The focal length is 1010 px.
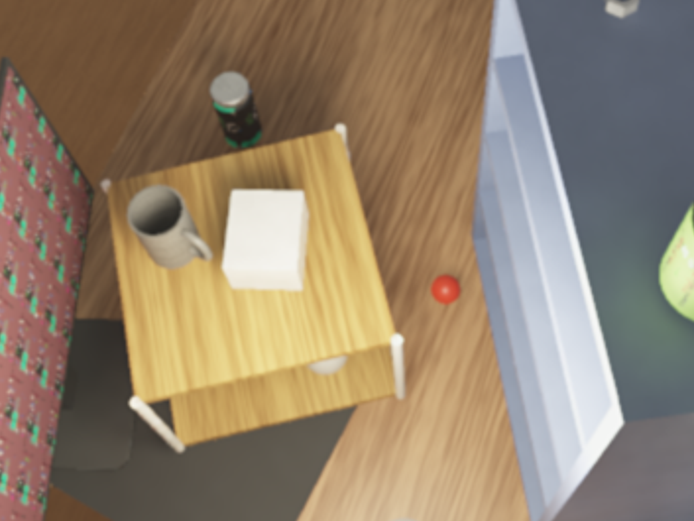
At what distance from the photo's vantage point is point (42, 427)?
1.301 metres

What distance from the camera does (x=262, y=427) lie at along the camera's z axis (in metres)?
1.428

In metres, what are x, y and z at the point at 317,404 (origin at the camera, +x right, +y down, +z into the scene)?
(-0.042, 0.199, 1.423)

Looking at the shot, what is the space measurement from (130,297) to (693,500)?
27.38 inches

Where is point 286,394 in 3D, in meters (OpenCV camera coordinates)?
(-0.086, 0.187, 1.431)

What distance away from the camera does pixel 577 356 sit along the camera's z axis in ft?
3.059

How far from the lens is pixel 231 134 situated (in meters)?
1.563

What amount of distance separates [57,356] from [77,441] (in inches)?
5.70

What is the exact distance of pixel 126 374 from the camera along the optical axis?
146.1cm

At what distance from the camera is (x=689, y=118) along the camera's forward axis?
84.0 cm

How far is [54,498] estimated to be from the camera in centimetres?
218.4

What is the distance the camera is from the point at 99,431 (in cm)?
143.1

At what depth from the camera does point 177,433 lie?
1.420 m

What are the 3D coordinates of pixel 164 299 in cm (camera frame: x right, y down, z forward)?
(-22.7, 4.9, 125.1)
